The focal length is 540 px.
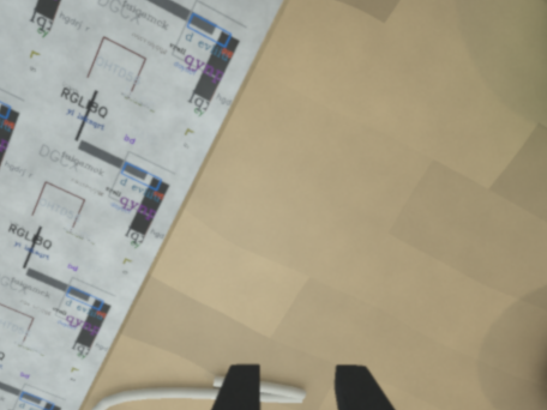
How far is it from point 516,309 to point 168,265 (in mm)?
195

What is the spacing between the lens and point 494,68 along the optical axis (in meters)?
0.255

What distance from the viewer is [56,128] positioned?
1.190 metres

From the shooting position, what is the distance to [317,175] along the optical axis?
0.272 meters

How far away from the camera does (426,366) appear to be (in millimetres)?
314

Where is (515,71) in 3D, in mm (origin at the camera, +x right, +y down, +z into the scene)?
(115, -64, 256)

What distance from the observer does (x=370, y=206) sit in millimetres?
279

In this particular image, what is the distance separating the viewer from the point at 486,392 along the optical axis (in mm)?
322

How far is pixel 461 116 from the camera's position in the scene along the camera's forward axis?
0.863 ft

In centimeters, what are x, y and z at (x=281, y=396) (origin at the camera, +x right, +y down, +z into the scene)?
(0.5, 11.2, 31.4)

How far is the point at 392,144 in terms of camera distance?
267 mm

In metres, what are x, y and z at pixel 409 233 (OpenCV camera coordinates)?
(0.072, 0.015, 0.284)

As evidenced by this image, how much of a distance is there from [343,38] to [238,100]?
2.25 inches

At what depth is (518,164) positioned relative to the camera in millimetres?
272
